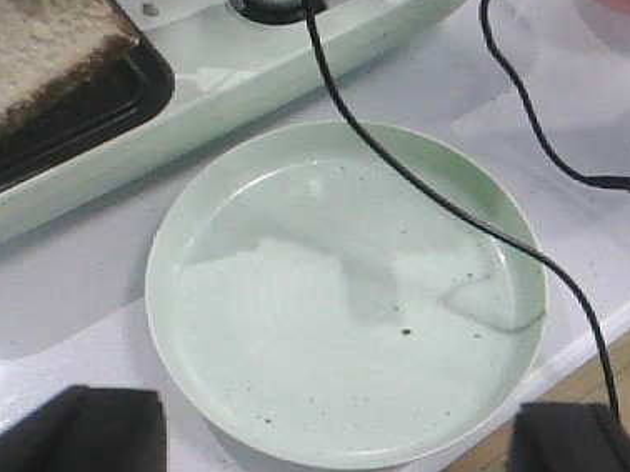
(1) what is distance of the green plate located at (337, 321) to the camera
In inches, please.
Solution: 15.1 in
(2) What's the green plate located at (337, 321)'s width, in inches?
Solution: 7.0 in
